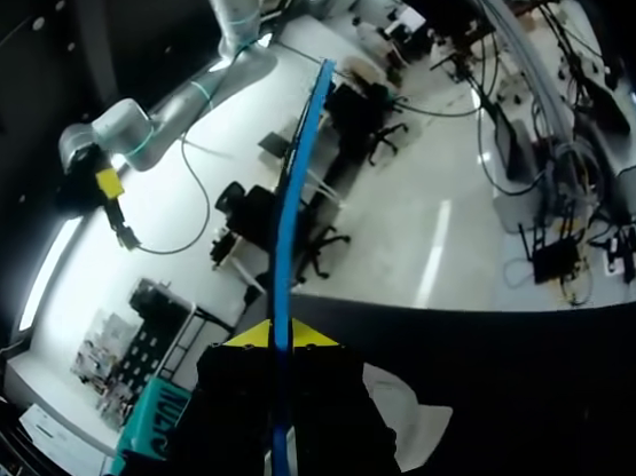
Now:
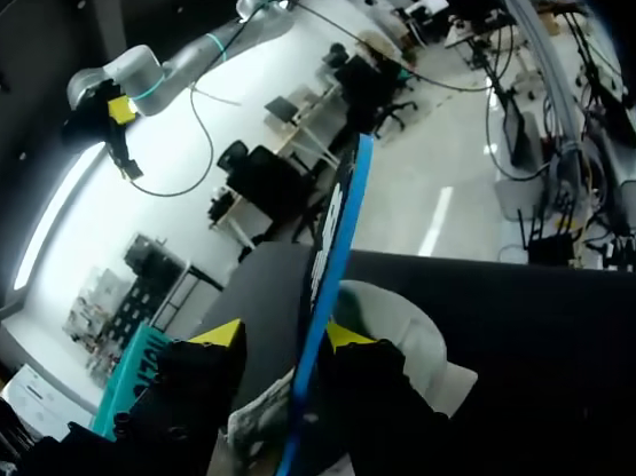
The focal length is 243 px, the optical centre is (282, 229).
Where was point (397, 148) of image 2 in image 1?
[391, 173]
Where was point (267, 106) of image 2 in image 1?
[260, 144]
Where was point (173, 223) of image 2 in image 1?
[176, 266]
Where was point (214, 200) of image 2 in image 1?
[216, 242]
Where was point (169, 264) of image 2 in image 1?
[174, 307]
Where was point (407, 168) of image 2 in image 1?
[404, 192]
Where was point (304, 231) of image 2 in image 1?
[307, 267]
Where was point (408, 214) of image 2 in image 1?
[409, 239]
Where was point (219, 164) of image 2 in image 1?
[217, 206]
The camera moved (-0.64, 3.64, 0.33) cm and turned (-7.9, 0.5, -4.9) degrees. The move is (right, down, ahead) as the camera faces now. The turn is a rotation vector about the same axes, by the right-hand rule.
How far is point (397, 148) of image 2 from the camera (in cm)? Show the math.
Match in image 1: (391, 173)
Lens distortion: too large to triangulate
Estimated depth ≈ 206.6 cm
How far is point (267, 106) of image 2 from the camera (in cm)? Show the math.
Match in image 1: (260, 144)
Lens distortion: too large to triangulate
Estimated depth ≈ 269.2 cm
